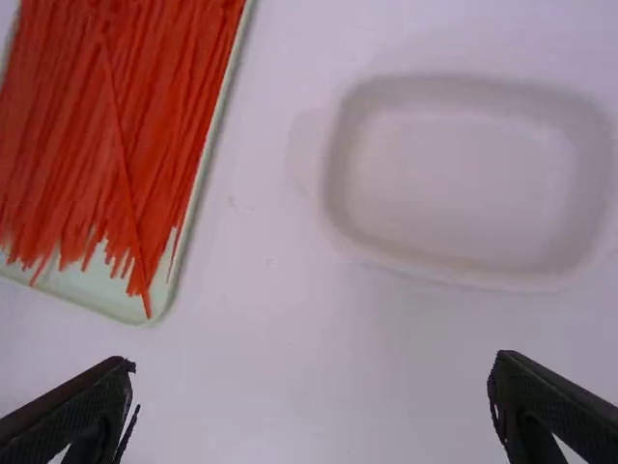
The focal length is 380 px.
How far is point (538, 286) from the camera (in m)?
0.233
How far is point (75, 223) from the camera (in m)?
0.359
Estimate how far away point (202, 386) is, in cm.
32.1
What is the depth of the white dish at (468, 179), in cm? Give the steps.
True size ≈ 14.1 cm
Edges: (459, 282), (485, 78)
Size in the image = √((485 - 459)² + (282 - 78)²) = 206 px
Depth = focal length · true size / size in the image = 380 · 14.1 / 206 = 26.0 cm
